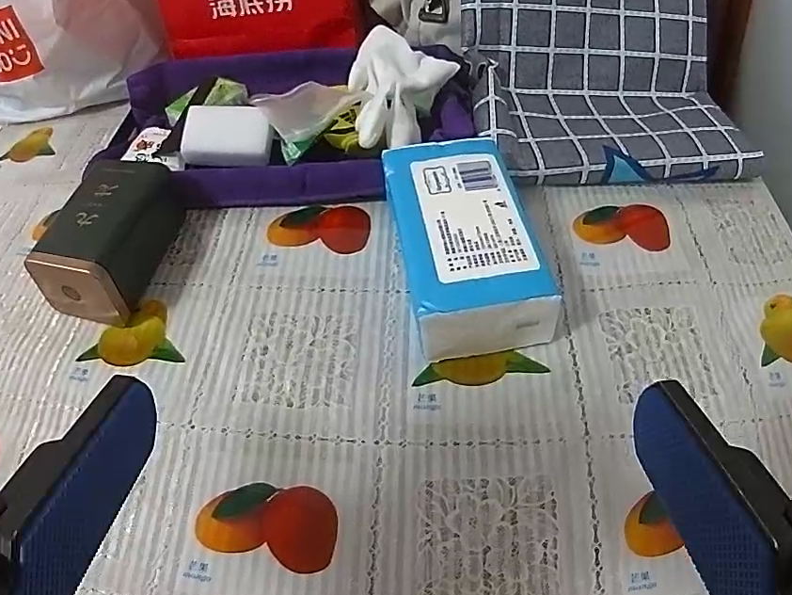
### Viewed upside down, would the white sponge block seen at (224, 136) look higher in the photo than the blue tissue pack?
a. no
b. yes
a.

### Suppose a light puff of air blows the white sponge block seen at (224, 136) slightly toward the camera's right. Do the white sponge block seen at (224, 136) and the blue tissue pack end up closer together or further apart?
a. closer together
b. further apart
a.

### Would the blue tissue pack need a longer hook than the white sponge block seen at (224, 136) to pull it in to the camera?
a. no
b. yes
a.

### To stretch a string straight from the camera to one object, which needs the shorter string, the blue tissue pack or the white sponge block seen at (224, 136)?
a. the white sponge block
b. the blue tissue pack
b.

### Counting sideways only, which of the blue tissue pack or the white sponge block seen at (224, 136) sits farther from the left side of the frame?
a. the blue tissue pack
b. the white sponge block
a.

